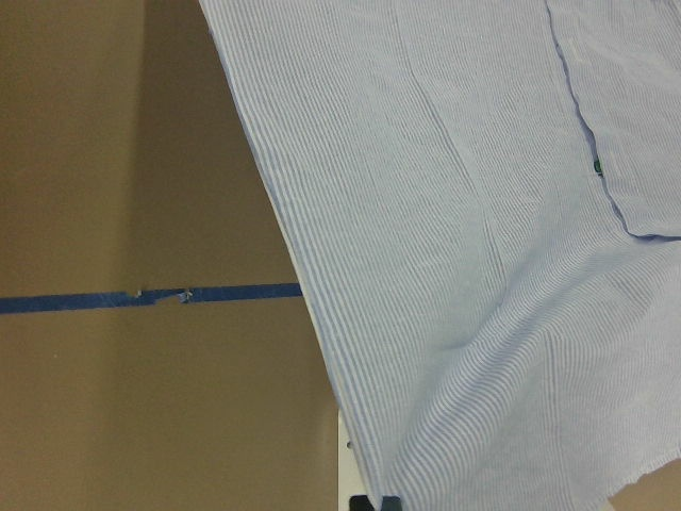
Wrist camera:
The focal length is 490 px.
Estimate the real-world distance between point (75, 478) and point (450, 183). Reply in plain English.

I get 294 mm.

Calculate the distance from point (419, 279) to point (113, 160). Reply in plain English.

My estimate is 196 mm.

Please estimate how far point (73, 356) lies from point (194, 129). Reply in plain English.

I get 158 mm.

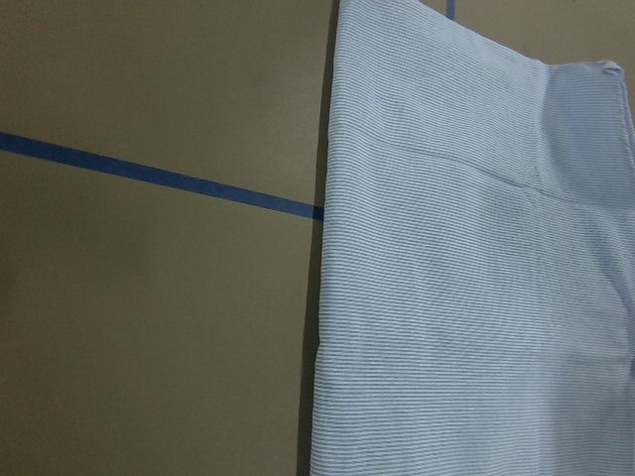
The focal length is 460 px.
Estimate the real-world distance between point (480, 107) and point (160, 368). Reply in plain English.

I get 344 mm.

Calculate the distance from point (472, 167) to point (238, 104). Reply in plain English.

My estimate is 208 mm.

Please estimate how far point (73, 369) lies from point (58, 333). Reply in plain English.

I get 21 mm.

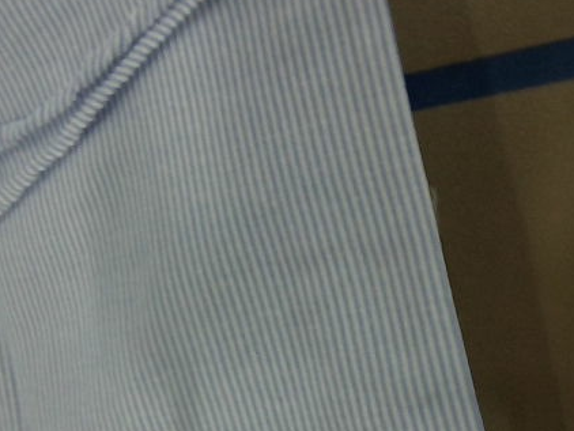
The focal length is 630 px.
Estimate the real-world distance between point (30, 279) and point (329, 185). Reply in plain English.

I get 116 mm.

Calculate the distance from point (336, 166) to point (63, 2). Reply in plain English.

My estimate is 103 mm.

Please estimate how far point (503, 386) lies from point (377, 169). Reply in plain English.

I get 68 mm.

